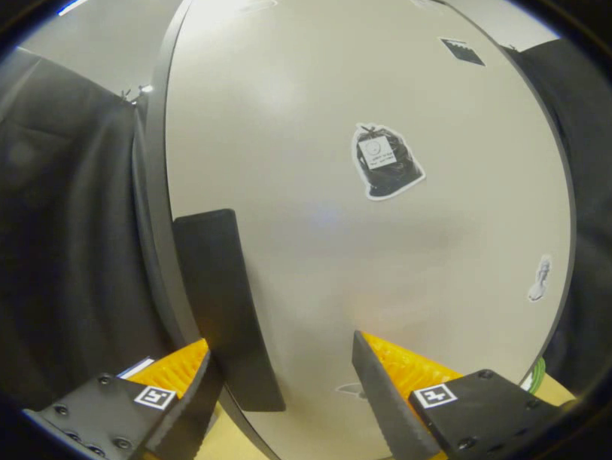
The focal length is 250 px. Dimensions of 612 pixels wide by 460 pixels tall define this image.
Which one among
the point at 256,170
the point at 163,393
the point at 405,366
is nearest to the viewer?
the point at 163,393

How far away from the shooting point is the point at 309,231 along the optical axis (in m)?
0.150

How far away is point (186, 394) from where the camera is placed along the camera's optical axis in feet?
0.223

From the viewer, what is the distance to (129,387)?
56 mm

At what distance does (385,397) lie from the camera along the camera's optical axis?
7.6 cm

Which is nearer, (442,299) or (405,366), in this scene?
(405,366)

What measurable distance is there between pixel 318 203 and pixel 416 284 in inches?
3.55

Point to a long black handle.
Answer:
(223, 304)

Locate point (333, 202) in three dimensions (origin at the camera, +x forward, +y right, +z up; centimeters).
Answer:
(15.0, 1.7, 1.9)

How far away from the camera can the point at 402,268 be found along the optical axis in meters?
0.151

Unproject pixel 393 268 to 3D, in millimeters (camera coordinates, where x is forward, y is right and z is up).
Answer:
(151, 57, -28)

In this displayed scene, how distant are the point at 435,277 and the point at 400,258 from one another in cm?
3.3

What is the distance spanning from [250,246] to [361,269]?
72 millimetres

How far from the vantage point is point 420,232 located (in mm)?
151

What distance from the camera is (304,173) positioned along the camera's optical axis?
0.150m

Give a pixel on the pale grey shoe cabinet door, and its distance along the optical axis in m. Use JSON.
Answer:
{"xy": [339, 243], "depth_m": 0.150}

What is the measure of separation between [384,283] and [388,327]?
0.038m

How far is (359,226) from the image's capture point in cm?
15.0

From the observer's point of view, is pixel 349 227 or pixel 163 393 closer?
pixel 163 393
